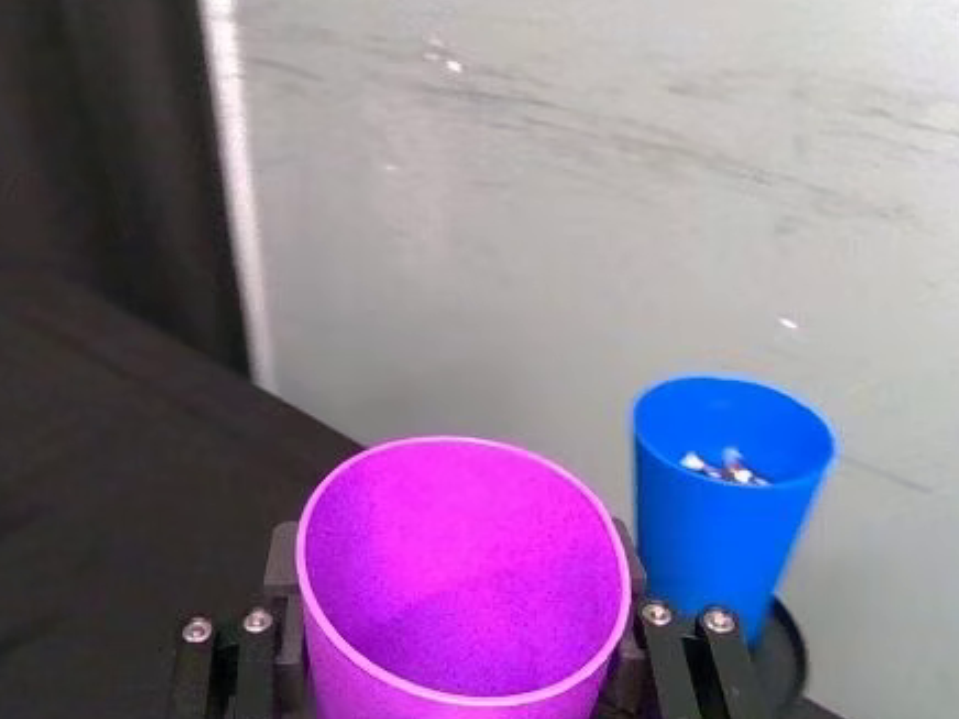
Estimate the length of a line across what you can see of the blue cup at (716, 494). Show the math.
Actual size ≈ 5.5 cm
Endpoints: (634, 459), (800, 531)
Size in pixels = √((800 − 634)² + (531 − 459)²) = 181 px
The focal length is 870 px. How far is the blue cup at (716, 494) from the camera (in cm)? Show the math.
Depth = focal length × actual size ÷ size in pixels = 870 × 5.5 ÷ 181 = 26.4 cm
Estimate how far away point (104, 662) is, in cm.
41.6
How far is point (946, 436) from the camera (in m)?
0.558
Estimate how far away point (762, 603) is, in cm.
29.3
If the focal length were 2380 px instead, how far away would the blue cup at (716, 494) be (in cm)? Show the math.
Depth = focal length × actual size ÷ size in pixels = 2380 × 5.5 ÷ 181 = 72.3 cm
